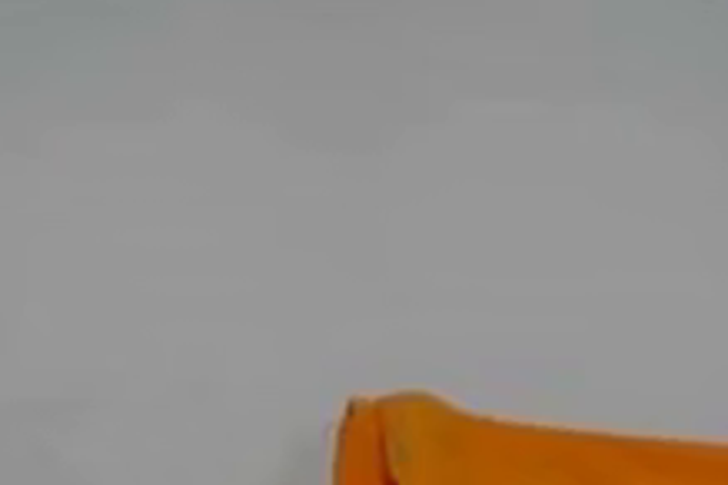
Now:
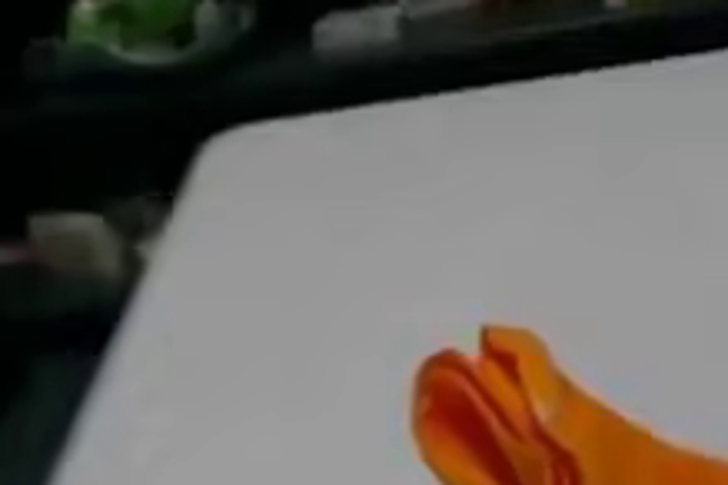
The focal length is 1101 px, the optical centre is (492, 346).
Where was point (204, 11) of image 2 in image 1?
out of view
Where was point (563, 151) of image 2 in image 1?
out of view
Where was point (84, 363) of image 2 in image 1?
out of view
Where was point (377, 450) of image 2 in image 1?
out of view
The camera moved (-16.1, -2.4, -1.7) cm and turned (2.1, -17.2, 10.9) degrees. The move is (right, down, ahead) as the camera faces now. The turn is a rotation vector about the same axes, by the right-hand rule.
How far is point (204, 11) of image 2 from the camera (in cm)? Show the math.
Same point in image 1: out of view, so can't triangulate
Depth ≈ 155.4 cm
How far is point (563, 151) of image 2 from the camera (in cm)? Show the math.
Same point in image 1: out of view, so can't triangulate
Depth ≈ 58.0 cm
